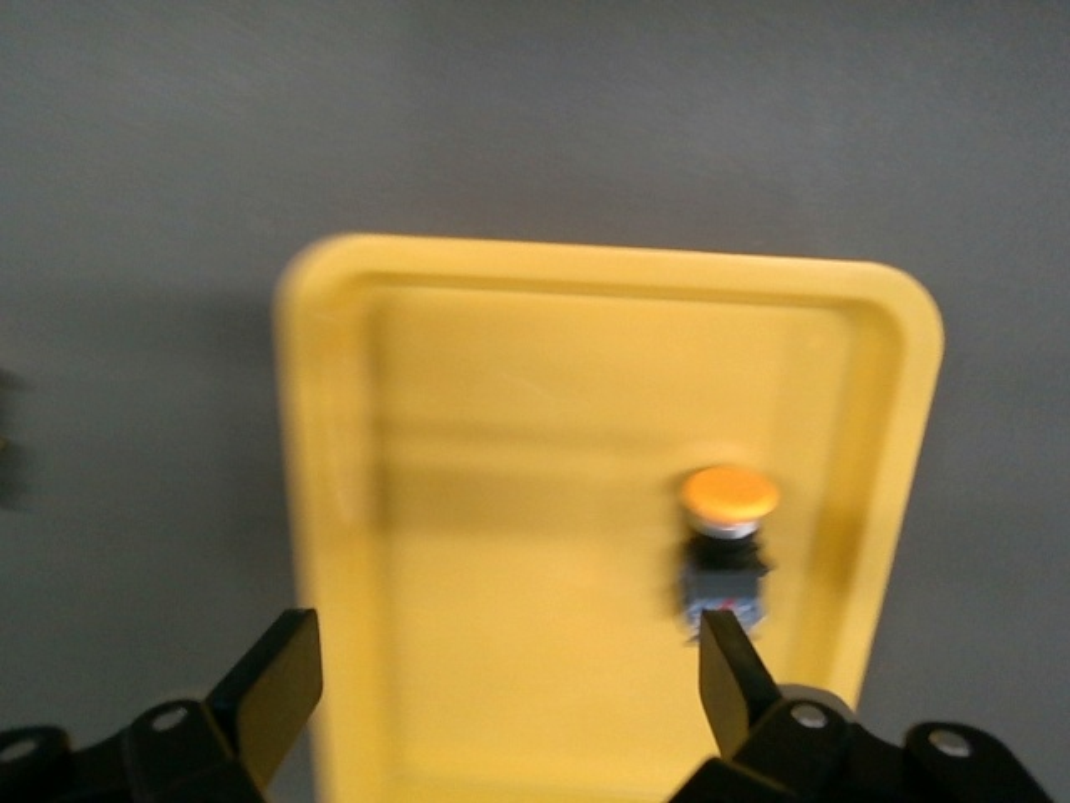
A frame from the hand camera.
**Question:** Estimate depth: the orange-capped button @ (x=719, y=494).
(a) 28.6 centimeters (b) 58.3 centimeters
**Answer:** a

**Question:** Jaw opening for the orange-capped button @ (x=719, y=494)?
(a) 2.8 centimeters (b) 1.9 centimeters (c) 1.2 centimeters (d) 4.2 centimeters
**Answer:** d

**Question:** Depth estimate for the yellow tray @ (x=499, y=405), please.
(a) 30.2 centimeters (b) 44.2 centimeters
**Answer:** a

